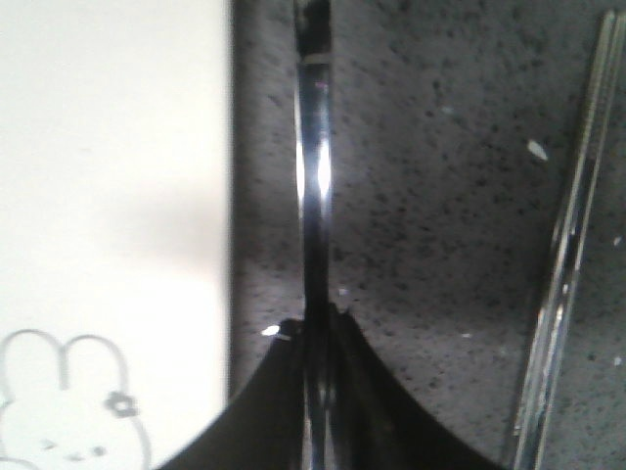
* **measured depth of the surface at (208, 105):** 15 centimetres
* **the surface at (528, 419) distance to camera:** 18 centimetres
* **the surface at (131, 261) distance from viewpoint:** 17 centimetres
* **depth of the surface at (45, 399):** 18 centimetres
* **the surface at (275, 328) distance to camera:** 17 centimetres
* **straight-line distance the surface at (616, 302) to the surface at (535, 212):** 4 centimetres
* **the surface at (535, 212) distance from viewpoint:** 16 centimetres
* **range to the surface at (616, 302):** 16 centimetres
